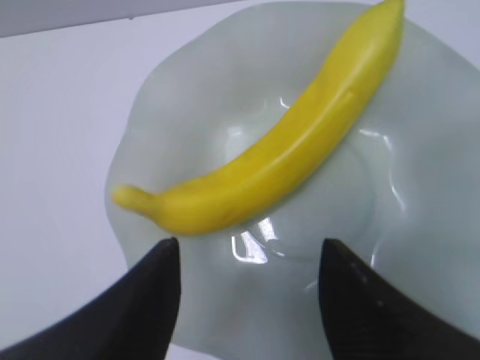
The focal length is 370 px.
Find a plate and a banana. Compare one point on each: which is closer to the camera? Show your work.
Plate: pixel (395, 193), depth ≈ 23.6 cm
Banana: pixel (214, 202), depth ≈ 21.3 cm
Comparison: 21.3 < 23.6
Answer: banana
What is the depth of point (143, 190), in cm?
20.8
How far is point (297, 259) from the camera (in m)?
0.24
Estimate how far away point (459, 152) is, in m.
0.21
